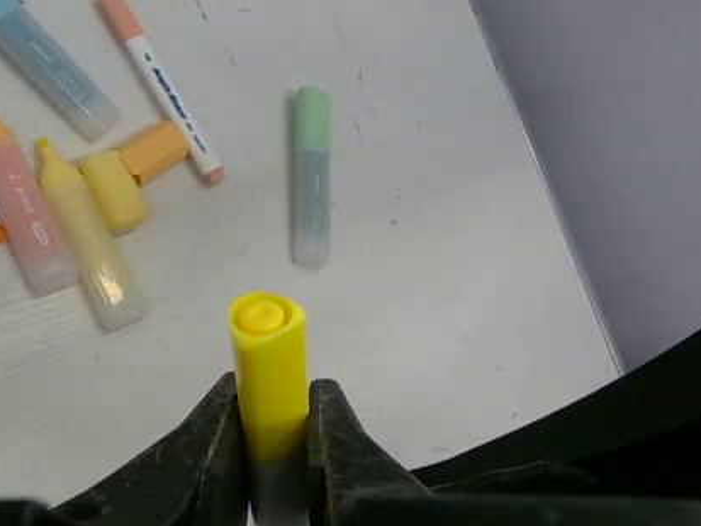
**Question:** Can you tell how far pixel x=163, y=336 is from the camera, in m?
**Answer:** 0.353

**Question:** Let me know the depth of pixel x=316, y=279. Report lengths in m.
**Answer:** 0.426

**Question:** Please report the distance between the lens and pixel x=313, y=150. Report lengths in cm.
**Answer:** 43.2

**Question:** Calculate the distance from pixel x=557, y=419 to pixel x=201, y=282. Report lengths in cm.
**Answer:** 25.6

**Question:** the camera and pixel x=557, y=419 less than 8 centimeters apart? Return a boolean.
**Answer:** false

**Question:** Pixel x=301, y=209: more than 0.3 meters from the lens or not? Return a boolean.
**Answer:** true

